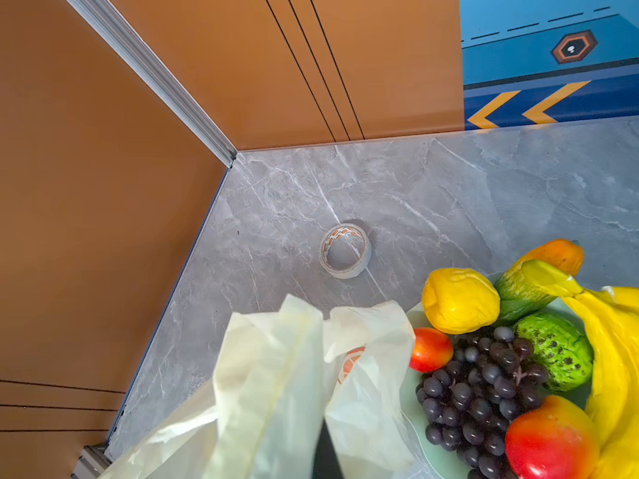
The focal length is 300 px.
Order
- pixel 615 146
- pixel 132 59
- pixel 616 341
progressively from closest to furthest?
pixel 616 341 < pixel 615 146 < pixel 132 59

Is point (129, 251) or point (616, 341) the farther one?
point (129, 251)

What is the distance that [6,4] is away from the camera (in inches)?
17.75

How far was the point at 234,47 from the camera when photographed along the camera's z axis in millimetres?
570

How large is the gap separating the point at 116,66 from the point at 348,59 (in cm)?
48.9

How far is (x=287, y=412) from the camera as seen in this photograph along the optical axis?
6.3 centimetres

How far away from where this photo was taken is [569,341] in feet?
1.039

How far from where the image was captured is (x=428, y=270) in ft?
1.609

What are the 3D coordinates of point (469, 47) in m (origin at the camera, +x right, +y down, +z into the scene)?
(0.225, -0.273, 0.465)

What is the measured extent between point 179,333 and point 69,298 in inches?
8.62

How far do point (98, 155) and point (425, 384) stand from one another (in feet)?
2.277

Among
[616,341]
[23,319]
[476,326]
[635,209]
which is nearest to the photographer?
[616,341]

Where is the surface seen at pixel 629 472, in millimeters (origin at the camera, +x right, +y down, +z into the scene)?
(231, 163, 247)

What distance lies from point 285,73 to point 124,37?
1.129 feet

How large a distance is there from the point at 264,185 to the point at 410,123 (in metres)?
0.354

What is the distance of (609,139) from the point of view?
0.468m

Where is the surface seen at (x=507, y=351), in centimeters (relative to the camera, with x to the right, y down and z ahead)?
(18.3, 10.2, 31.3)

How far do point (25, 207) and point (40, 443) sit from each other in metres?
0.417

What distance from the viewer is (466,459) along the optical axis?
12.51 inches

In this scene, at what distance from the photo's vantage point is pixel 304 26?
500mm

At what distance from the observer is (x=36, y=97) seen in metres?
0.496

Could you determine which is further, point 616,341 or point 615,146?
point 615,146
